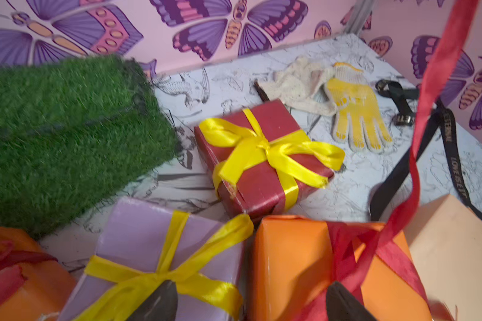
Should a hand pushing the glove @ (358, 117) toward the gripper rest on its left side, camera's view?
Options: no | yes
no
Which edge of the photo, left or right, is the glove nearer to?
Options: right | left
right
